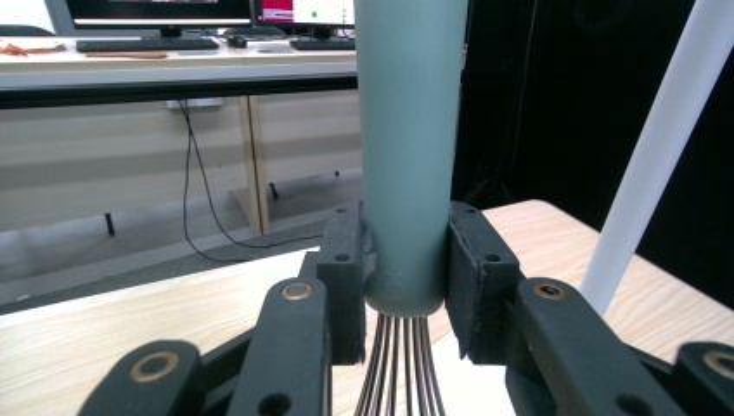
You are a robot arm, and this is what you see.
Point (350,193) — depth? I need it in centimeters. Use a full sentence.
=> Point (350,193) is at a depth of 212.3 cm.
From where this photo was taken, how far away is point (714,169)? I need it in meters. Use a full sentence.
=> In this image, the depth of point (714,169) is roughly 1.057 m.
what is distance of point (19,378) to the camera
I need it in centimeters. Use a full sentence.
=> From the viewpoint of this photo, point (19,378) is 31.9 cm away.
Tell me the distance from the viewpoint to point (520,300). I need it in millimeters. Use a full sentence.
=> Along the camera's viewing axis, point (520,300) is 70 mm out.
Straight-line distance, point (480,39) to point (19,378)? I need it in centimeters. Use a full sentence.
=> The real-world distance between point (480,39) and point (19,378) is approximately 143.2 cm.
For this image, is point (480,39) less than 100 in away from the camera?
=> Yes
